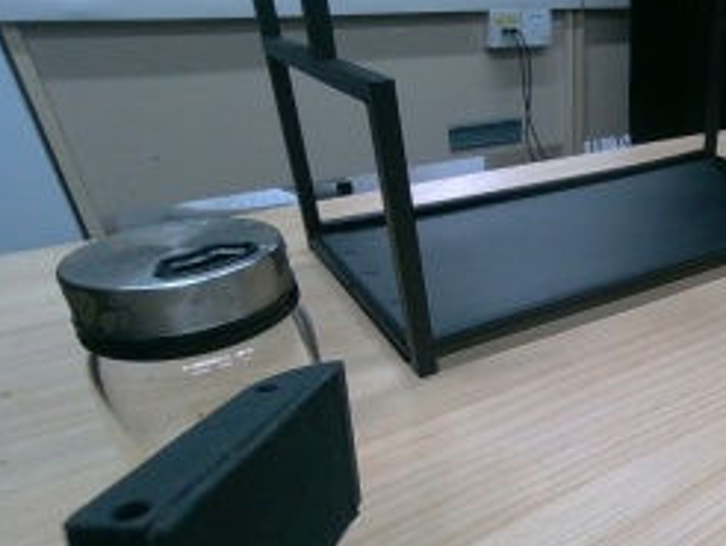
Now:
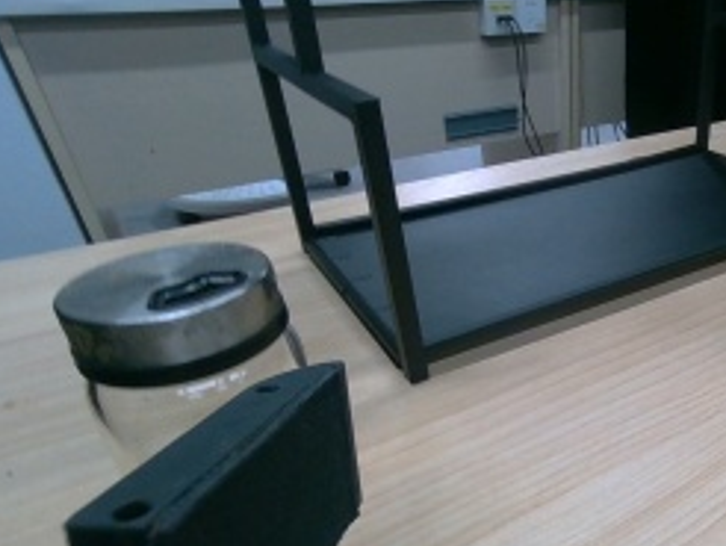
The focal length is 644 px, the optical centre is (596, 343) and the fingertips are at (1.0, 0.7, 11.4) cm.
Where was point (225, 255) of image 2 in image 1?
[235, 228]
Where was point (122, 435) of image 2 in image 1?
[125, 418]
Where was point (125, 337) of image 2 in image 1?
[130, 305]
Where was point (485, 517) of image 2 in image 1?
[498, 510]
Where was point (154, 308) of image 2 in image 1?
[161, 276]
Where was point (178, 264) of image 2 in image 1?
[186, 236]
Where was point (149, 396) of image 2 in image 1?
[152, 374]
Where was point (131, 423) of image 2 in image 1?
[134, 405]
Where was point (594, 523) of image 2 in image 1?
[612, 517]
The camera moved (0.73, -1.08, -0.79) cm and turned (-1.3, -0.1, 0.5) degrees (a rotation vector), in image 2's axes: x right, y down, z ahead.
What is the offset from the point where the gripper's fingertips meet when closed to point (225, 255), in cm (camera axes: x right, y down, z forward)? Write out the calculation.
Same point in image 1: (235, 228)
Lens distortion: small
Corrected for the turn = (235, 228) rotated by (1.3, 0.1, -0.5) degrees = (234, 216)
Disparity in y = 216 − 255 = -39 px
Pixels from centre = 216 − 343 = -127 px
Depth = (focal length × move down − pixels from centre × move ahead) ÷ disparity = (644 × (-1.08) − (-127) × (-0.79)) ÷ (-39) = (-695.52 − 100.33) ÷ (-39) = -795.85 ÷ (-39) = 20.4 cm
Right of the camera = (x − centre x) × depth ÷ focal length = (225 − 596) × 20.4 ÷ 644 = -11.8 cm
Down from the camera = (y − centre y) × depth ÷ focal length = (255 − 343) × 20.4 ÷ 644 = -2.8 cm
From the fingertips = (right, down, depth) − fingertips = (-11.8, -2.8, 20.4) − (1.0, 0.7, 11.4) = (-12.8, -3.5, 9.0) cm
If I closed now, would that point be between the fingertips? no
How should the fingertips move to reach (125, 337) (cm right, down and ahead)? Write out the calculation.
Same point in image 1: (130, 305)
Lens distortion: small
Corrected for the turn = (130, 305) rotated by (1.3, 0.1, -0.5) degrees = (131, 294)
Disparity in y = 294 − 337 = -43 px
Pixels from centre = 294 − 343 = -49 px
Depth = (focal length × move down − pixels from centre × move ahead) ÷ disparity = (644 × (-1.08) − (-49) × (-0.79)) ÷ (-43) = (-695.52 − 38.71) ÷ (-43) = -734.23 ÷ (-43) = 17.1 cm
Right of the camera ≈ -12.7 cm
Down from the camera ≈ -0.2 cm
From the fingertips = (right, down, depth) − fingertips = (-12.7, -0.2, 17.1) − (1.0, 0.7, 11.4) = (-13.7, -0.9, 5.7) cm
If I closed now, would that point be between the fingertips? no
